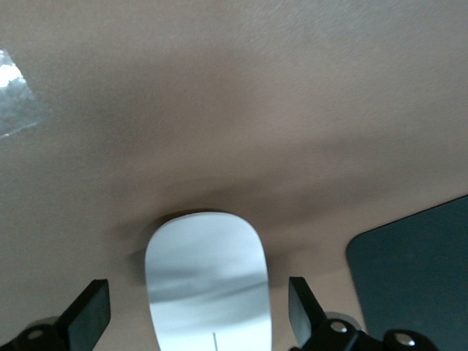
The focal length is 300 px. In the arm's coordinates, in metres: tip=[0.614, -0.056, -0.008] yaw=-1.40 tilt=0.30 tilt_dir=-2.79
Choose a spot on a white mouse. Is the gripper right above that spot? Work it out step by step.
White mouse: at (207, 271)
Spot straight below the gripper: (200, 284)
Offset right in the image: about 0.004 m
Offset up in the image: about 0.019 m
Image right, in the arm's axes = (cos(yaw), sin(yaw)) = (cos(-1.40), sin(-1.40)) = (0.170, -0.985)
Image up, in the arm's axes = (-sin(yaw), cos(yaw)) = (0.985, 0.170)
Move = offset right * image right + offset up * image up = 0.004 * (0.170, -0.985) + 0.019 * (0.985, 0.170) = (0.019, -0.001) m
Goal = tip + move = (0.614, -0.056) + (0.019, -0.001) = (0.633, -0.057) m
Length of the move = sqrt(0.019^2 + (-0.001)^2) = 0.019 m
Lined up (within 0.02 m)? 0.019 < 0.02, so yes
